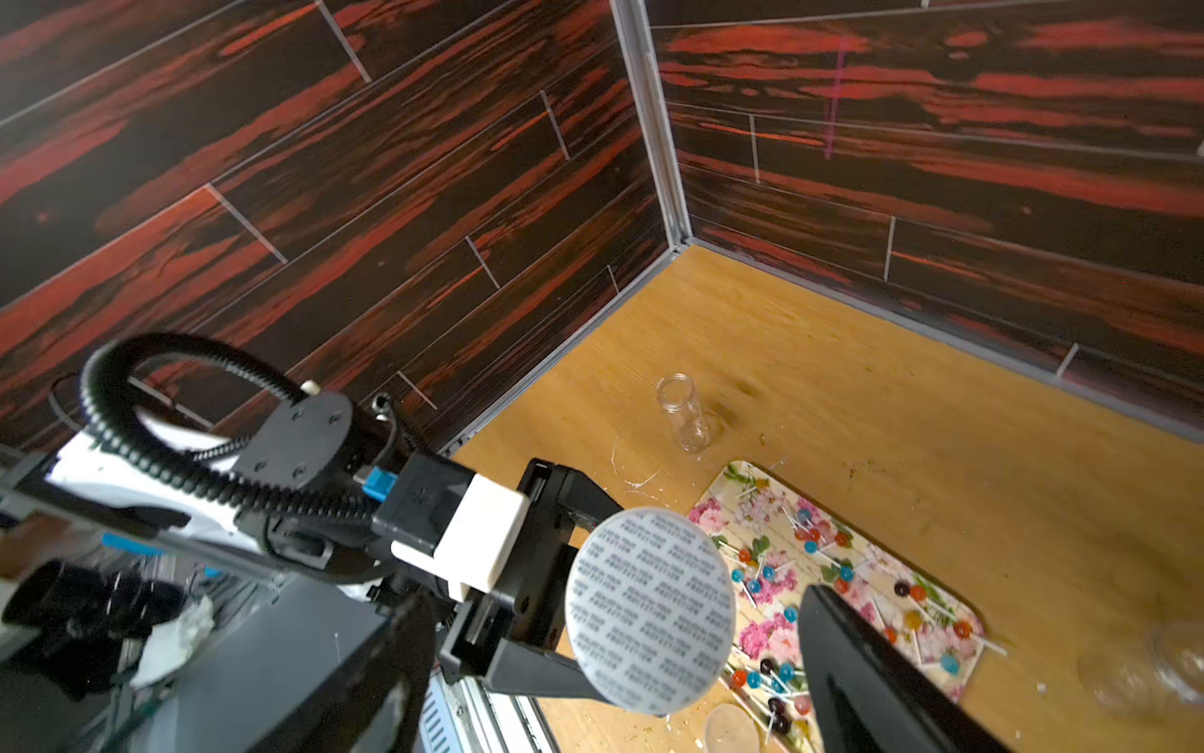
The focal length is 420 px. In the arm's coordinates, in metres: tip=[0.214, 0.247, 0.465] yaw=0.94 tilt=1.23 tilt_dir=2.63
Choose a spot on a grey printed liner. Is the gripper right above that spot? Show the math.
Grey printed liner: pixel (650, 610)
Where the gripper would land: (646, 646)
Error right in the picture ≈ 0.002 m
Error up in the picture ≈ 0.008 m
Picture right, in the arm's axes = (cos(yaw), sin(yaw)) = (cos(0.94), sin(0.94)) = (0.590, 0.808)
Picture up, in the arm's axes = (-sin(yaw), cos(yaw)) = (-0.808, 0.590)
Move = error right × picture right + error up × picture up = 0.002 × (0.590, 0.808) + 0.008 × (-0.808, 0.590) = (-0.005, 0.006) m
Goal = tip + move = (0.214, 0.247) + (-0.005, 0.006) = (0.209, 0.253) m
Length of the move = √((-0.005)² + 0.006²) = 0.008 m
Lined up (within 0.02 m)? 0.008 < 0.02, so yes
